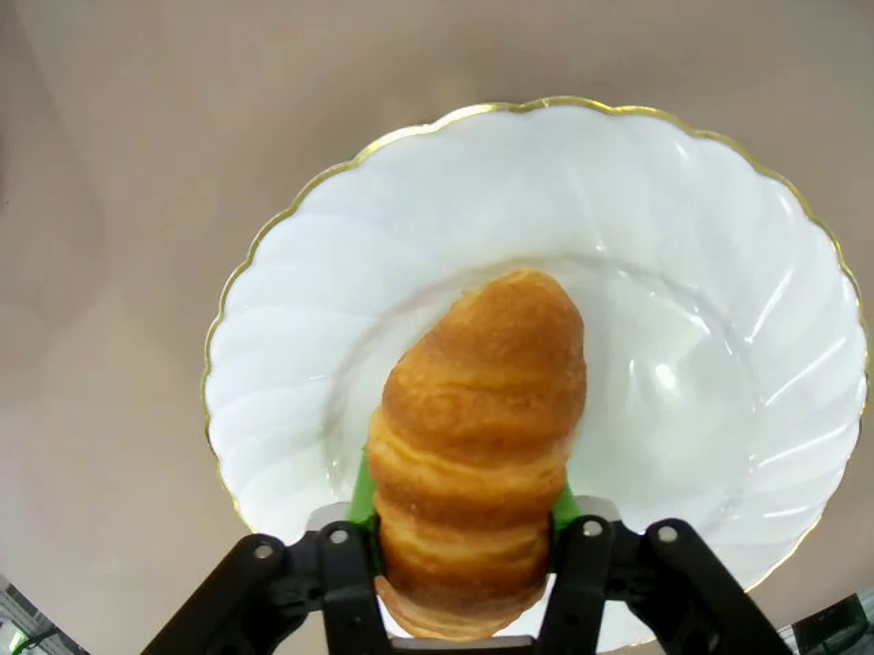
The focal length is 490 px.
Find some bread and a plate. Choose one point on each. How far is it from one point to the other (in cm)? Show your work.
Bread: at (480, 437), depth ≈ 9.8 cm
Plate: at (710, 273), depth ≈ 11.0 cm
Difference across the image ≈ 7.0 cm
Depth difference = 11.0 − 9.8 = 1.2 cm
Total distance = √(difference across the image² + depth difference²) = √(7.0² + 1.2²) = 7.1 cm
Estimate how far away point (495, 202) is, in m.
0.109
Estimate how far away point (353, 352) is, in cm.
13.5
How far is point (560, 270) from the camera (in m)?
0.117
